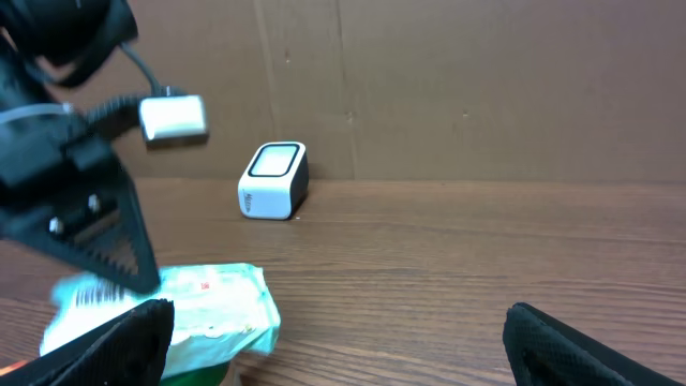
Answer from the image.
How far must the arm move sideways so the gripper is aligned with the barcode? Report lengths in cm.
14.3 left
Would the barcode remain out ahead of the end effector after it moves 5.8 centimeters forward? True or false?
true
